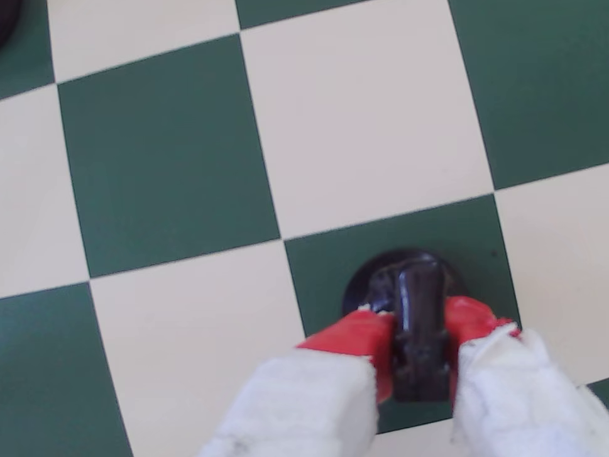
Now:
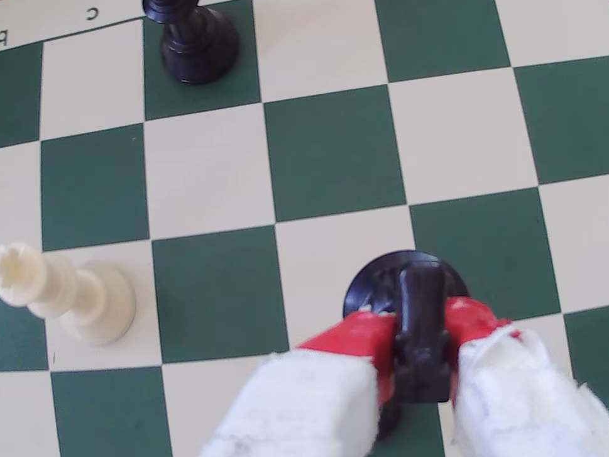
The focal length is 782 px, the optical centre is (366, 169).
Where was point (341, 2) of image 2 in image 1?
out of view
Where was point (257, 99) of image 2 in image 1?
[50, 79]
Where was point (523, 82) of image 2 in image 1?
[462, 10]
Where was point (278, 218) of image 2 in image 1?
[93, 271]
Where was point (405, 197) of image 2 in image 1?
[277, 224]
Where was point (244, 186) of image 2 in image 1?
[44, 219]
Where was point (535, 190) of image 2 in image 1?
[489, 199]
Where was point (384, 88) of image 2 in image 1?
[234, 39]
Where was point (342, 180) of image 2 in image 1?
[179, 202]
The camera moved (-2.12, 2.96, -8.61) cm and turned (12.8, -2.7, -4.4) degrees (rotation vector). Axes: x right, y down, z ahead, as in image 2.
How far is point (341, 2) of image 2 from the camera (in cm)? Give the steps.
Match in image 1: out of view, so can't triangulate
Depth by eye ~ 23.3 cm
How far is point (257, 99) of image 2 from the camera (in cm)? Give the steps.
Match in image 1: (50, 79)
Lens distortion: too large to triangulate
Depth by eye ~ 22.5 cm
